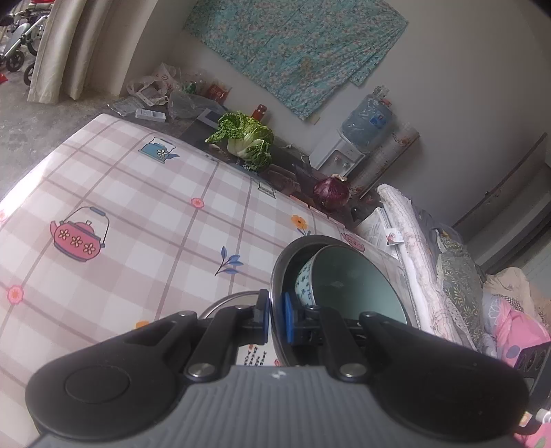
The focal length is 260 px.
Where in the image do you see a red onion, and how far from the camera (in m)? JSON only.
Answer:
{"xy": [331, 191], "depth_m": 0.659}

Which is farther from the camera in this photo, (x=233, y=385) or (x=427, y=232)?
(x=427, y=232)

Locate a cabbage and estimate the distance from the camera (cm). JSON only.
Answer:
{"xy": [244, 137], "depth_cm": 57.3}

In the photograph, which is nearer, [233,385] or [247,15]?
[233,385]

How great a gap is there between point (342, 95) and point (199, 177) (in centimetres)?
180.2

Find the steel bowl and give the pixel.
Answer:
(281,269)

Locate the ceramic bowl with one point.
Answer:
[354,286]

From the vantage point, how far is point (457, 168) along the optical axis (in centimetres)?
198.5

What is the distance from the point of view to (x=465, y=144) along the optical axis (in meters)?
1.821

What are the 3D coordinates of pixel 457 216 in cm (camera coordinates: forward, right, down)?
(232.3, 199.7, -19.8)

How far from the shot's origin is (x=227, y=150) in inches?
24.10

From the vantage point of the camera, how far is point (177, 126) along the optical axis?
1340 mm

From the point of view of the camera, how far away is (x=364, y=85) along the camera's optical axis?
167.7 cm

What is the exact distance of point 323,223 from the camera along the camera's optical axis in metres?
0.547

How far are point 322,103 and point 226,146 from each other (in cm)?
152.1

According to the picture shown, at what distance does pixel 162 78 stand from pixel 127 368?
185.5 cm

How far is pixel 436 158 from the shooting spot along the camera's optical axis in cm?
196.2

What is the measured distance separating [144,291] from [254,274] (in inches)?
6.01

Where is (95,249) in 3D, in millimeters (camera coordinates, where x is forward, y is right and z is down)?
(232, -200, 16)

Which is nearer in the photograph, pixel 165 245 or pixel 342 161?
pixel 165 245

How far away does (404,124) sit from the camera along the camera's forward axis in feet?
5.813
